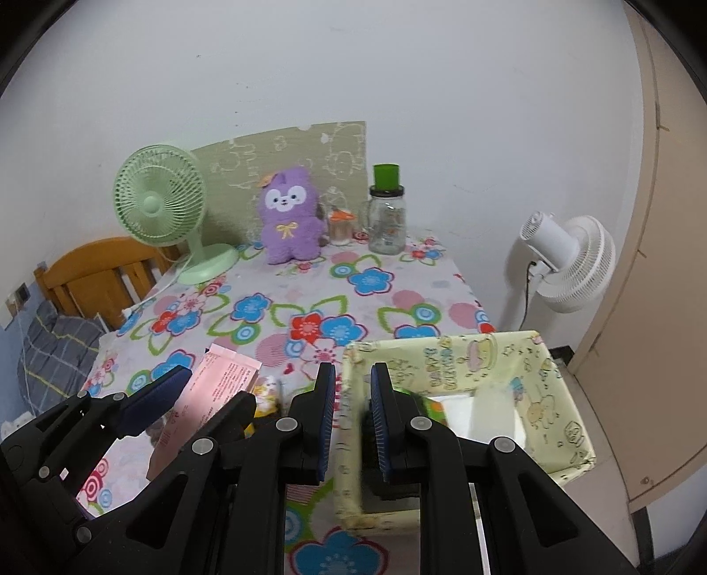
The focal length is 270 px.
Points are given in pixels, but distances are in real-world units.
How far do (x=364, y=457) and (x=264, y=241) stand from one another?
0.494 metres

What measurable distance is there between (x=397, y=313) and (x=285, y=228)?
299 millimetres

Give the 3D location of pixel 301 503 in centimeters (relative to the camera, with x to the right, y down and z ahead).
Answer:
(-4.8, 19.4, 20.9)

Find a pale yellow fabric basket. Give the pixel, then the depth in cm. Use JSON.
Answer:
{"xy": [561, 398], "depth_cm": 17.4}

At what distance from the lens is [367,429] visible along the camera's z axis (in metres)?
0.224

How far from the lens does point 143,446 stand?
24.1cm

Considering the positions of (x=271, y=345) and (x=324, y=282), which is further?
(x=324, y=282)

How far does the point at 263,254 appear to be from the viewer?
634 mm

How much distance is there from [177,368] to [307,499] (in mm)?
185

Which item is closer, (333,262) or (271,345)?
(271,345)

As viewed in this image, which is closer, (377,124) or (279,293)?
(279,293)

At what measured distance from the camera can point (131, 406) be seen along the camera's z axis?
9.2cm

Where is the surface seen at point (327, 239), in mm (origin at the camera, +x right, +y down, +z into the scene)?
(-56, -151, 631)

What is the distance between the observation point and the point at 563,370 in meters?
1.081

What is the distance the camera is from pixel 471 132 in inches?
21.19

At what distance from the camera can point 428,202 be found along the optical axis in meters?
0.658

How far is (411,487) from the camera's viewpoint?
17.3 centimetres

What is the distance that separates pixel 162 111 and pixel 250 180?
341 mm
